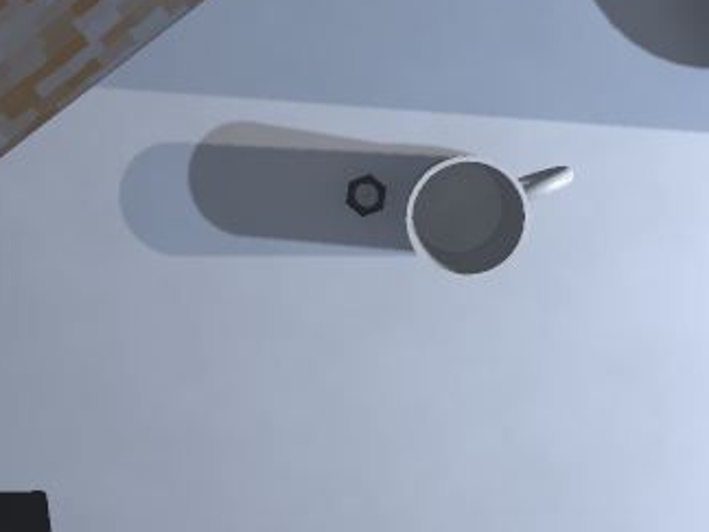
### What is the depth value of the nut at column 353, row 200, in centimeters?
45.5 centimetres

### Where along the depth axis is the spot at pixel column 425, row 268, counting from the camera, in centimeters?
47.2 centimetres

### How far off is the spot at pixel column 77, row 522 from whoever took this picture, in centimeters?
52.6 centimetres

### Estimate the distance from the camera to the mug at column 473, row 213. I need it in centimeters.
45.9 centimetres

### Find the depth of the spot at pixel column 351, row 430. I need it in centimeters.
49.6 centimetres

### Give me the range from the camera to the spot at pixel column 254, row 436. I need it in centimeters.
50.3 centimetres

